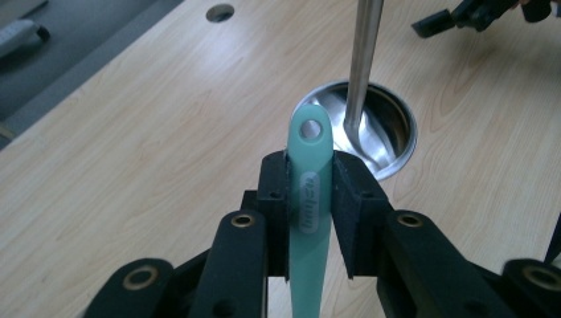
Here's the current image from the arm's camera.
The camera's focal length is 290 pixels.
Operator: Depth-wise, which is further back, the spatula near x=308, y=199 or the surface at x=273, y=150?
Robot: the surface at x=273, y=150
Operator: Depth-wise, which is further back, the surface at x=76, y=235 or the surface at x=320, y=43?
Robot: the surface at x=320, y=43
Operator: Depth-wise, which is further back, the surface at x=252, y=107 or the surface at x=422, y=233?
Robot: the surface at x=252, y=107
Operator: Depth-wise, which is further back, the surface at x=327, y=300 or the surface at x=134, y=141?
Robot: the surface at x=134, y=141
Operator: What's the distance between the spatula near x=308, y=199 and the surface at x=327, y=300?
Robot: 20.0 centimetres
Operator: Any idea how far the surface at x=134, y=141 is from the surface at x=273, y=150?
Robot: 18.7 centimetres
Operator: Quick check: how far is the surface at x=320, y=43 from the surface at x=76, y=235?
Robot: 39.6 centimetres
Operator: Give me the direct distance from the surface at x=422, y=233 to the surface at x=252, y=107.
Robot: 32.9 centimetres
